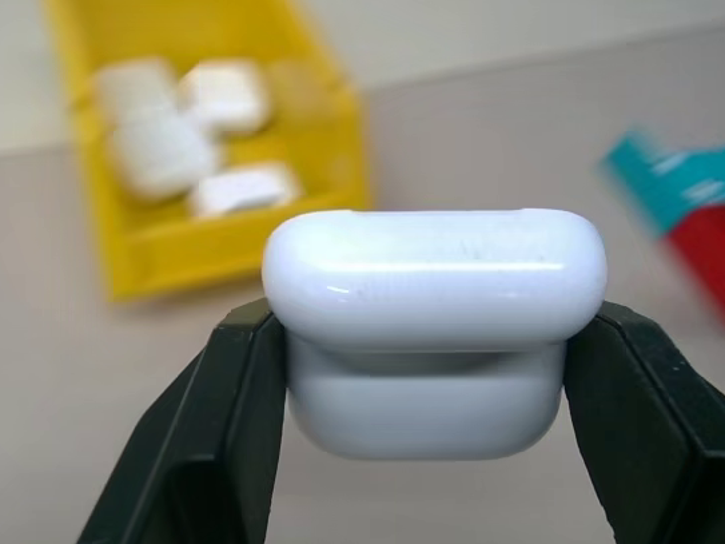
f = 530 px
Where along the depth axis is the white case at (434, 321), counting from the camera, in inches? A rough figure will do. 3
What is the Euclidean distance between the surface at (437, 427) and the white case at (434, 321), in inches? A rough figure will do. 1
What's the camera's distance to the surface at (438, 361), in inches? A rough figure will do. 3
Depth of the surface at (116, 234) from the viewer, in inches? A rough figure will do. 8
Find out if the surface at (594, 456) is farther than 1.5 inches from the camera yes
Depth estimate for the surface at (437, 427), please. Give it in inches. A rough figure will do. 3
Say whether the surface at (437, 441) sits closer to the lens than the surface at (665, 505) does. no
Distance from the surface at (116, 234) to the surface at (438, 361), in inches? A rough figure will do. 6
